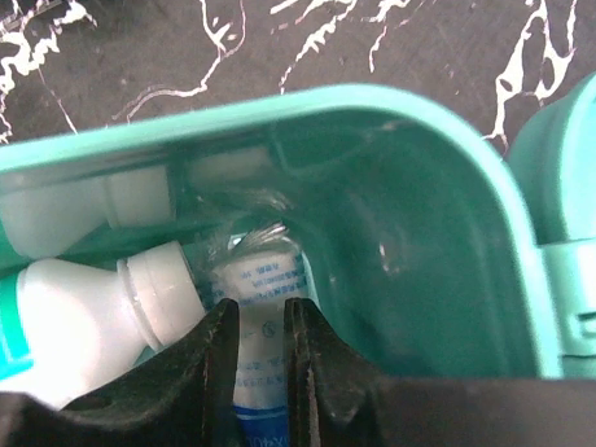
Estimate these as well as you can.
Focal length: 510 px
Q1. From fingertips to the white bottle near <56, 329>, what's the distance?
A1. 5.5 centimetres.

